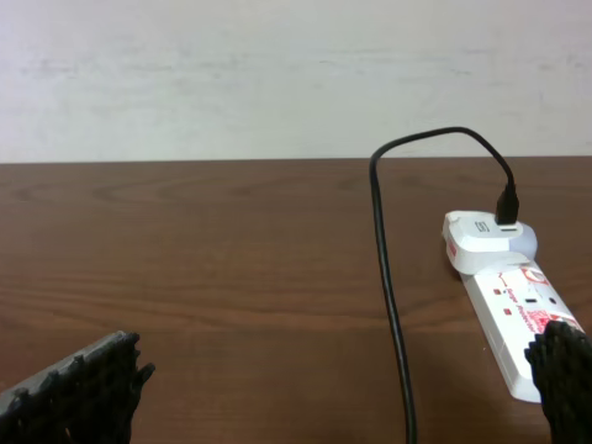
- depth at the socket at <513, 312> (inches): 11
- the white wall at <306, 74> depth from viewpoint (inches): 22
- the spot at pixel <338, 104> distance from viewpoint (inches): 23
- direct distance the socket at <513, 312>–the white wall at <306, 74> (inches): 16
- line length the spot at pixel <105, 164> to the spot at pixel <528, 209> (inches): 24
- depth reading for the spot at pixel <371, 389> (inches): 11
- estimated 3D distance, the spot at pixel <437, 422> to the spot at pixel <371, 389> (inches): 2
